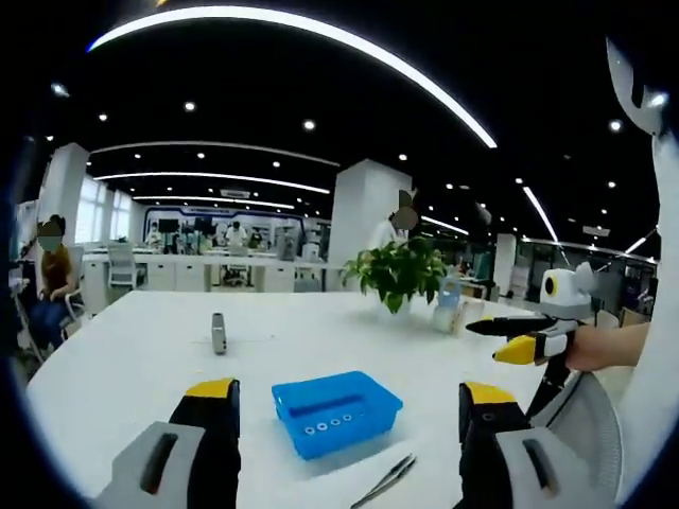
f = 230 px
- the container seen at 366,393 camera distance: 0.357m
